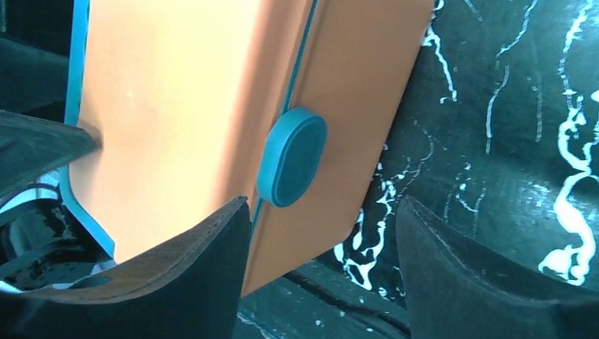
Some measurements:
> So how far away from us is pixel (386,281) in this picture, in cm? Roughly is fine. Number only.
32
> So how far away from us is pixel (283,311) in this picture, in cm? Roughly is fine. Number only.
40
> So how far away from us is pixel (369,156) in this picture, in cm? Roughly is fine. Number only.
28
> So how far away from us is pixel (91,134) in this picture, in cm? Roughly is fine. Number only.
25
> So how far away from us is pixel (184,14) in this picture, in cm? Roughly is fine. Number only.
18
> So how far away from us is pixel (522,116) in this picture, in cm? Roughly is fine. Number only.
24
